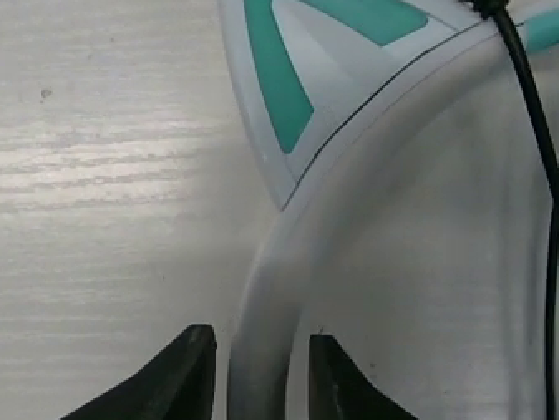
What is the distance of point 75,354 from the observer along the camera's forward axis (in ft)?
0.549

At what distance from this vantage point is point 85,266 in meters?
0.167

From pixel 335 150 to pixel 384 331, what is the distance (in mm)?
65

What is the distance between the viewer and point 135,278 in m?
0.168

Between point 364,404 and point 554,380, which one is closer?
point 364,404

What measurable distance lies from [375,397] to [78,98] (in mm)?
108

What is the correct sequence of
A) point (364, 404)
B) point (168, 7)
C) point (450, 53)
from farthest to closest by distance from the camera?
point (168, 7) > point (450, 53) > point (364, 404)

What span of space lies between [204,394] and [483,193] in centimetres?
9.0

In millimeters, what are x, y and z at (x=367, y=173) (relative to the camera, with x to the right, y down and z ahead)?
(18, -7, 133)

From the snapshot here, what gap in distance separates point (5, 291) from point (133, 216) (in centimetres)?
3.8

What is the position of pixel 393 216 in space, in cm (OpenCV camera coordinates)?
(3.0, 0.2, 17.1)

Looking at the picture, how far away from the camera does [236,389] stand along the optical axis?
0.140 metres

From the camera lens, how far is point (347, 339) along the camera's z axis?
0.172 metres

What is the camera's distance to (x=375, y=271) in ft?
0.562

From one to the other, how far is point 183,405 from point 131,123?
84 millimetres

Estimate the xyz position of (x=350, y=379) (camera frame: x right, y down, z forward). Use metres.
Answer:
(0.012, 0.029, 0.108)

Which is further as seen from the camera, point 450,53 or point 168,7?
point 168,7

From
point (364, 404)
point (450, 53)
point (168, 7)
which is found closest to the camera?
point (364, 404)

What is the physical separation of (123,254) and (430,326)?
3.27 inches

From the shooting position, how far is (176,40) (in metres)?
0.166

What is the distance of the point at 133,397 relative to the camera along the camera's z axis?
0.325 ft

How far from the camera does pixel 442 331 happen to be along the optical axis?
0.173 meters

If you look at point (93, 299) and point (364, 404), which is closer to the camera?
point (364, 404)
